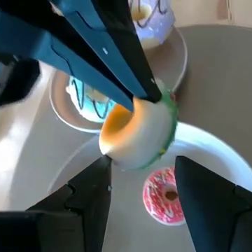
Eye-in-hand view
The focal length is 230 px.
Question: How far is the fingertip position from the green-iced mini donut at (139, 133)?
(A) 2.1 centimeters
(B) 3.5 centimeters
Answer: (A) 2.1 centimeters

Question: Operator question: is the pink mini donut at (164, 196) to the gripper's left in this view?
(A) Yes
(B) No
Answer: (B) No

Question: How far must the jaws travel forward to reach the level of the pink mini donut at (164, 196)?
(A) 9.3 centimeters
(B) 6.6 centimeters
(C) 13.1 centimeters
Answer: (B) 6.6 centimeters

